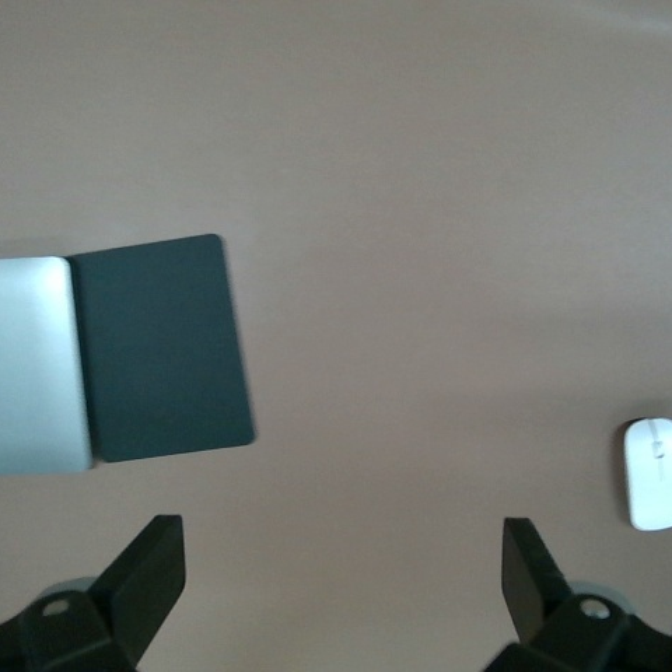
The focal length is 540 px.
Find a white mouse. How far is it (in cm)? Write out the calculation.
Location: (657, 448)
Edges: (654, 419), (664, 528)
Size in the image = sqrt((664 - 654)^2 + (528 - 419)^2) = 109 px
True size ≈ 10.7 cm
Depth = focal length * true size / size in the image = 540 * 10.7 / 109 = 53.0 cm
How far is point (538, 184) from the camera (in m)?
0.51
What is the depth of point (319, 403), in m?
0.53
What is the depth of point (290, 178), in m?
0.51
